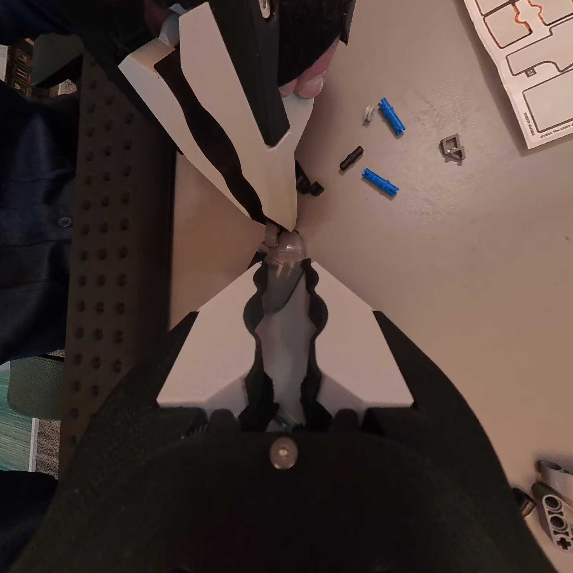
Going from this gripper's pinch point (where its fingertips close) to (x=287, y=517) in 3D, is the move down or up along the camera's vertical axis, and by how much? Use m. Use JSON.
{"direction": "down", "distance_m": 0.054}

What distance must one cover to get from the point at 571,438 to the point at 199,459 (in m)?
0.169

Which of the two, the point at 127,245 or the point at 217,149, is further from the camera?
the point at 127,245

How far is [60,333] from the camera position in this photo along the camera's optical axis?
0.278 m

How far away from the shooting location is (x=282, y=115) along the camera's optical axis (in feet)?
0.301

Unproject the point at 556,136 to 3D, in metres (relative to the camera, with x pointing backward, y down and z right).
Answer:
(-0.119, -0.075, 0.134)

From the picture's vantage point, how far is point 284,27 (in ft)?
0.250

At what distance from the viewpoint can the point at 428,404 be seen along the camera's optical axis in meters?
0.063

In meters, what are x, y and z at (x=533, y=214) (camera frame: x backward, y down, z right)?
(-0.123, -0.037, 0.126)

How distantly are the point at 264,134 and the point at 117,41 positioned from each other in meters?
0.065

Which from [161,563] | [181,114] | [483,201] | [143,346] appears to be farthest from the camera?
[143,346]

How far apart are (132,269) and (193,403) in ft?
0.519

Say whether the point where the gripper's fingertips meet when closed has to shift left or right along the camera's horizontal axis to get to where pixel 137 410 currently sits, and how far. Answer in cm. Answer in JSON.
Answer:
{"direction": "left", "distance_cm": 3.8}

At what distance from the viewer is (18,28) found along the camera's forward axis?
0.767ft

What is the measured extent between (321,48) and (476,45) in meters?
0.119

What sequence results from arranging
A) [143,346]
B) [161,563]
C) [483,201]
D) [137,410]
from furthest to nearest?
1. [143,346]
2. [483,201]
3. [137,410]
4. [161,563]

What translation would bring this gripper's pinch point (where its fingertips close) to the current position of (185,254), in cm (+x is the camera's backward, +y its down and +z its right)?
(-4.1, -1.1, -8.2)

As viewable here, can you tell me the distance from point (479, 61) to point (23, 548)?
423mm

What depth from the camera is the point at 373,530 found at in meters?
0.040

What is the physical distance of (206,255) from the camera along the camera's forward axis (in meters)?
0.187

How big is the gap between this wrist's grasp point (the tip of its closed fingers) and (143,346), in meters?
0.127

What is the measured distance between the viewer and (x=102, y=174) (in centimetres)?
19.9

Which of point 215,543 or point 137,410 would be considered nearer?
point 215,543

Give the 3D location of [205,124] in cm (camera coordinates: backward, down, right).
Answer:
(-11.4, -7.7, -3.9)

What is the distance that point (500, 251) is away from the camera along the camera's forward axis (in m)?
0.127

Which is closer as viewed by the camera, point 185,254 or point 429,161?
point 429,161
